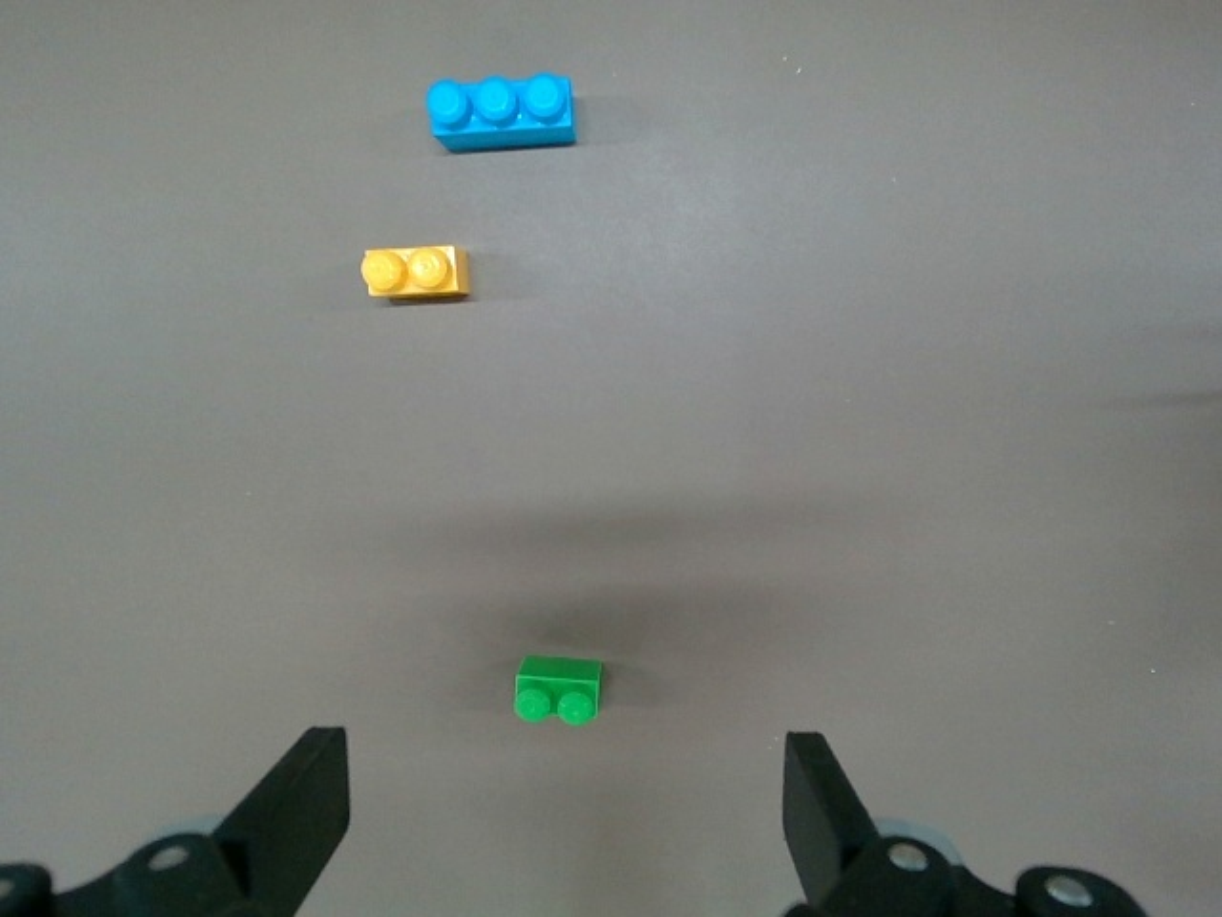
(1) Which of the yellow block at (430, 272) or the blue three-stud brick at (499, 113) has the larger y coordinate if y increases downward in the image?
Solution: The yellow block
(2) If the photo is cropped starting at the lower edge, would the blue three-stud brick at (499, 113) be removed before the yellow block at (430, 272)?
Solution: No
